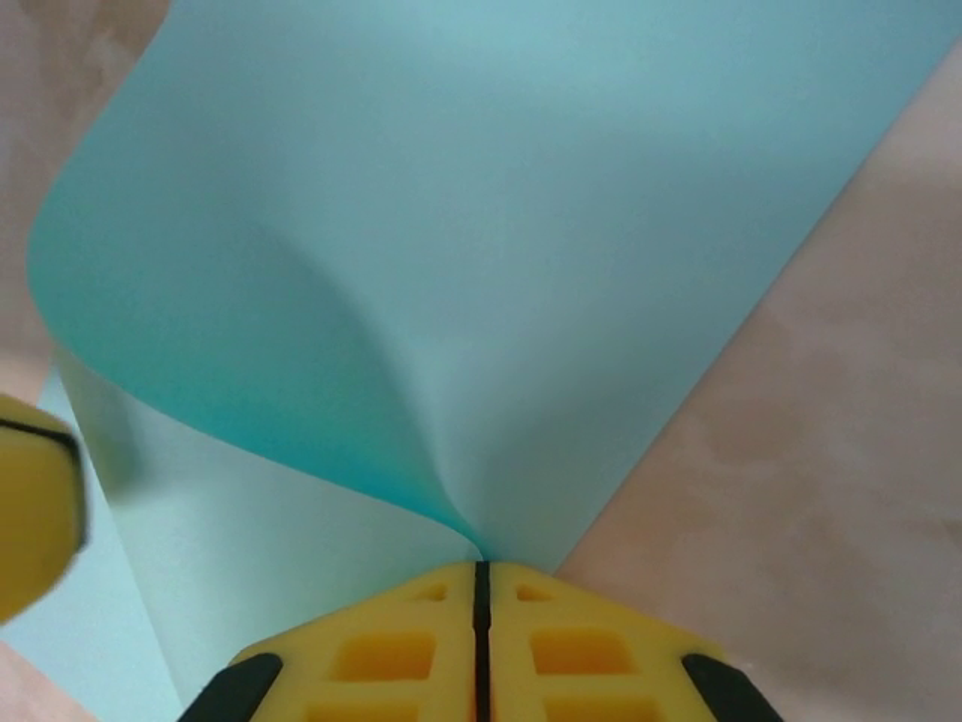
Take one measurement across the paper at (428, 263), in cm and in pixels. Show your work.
Actual size ≈ 13.7 cm
Edges: (69, 385), (907, 101)
Apparent size = √((907 - 69)² + (385 - 101)²) = 885 px
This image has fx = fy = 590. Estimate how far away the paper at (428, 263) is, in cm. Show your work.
Depth = focal length × actual size / apparent size = 590 × 13.7 / 885 = 9.1 cm
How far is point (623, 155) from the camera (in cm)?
7.7
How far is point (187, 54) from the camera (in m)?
0.090
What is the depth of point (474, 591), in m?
0.078
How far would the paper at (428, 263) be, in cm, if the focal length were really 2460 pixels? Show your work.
Depth = focal length × actual size / apparent size = 2460 × 13.7 / 885 = 38.1 cm
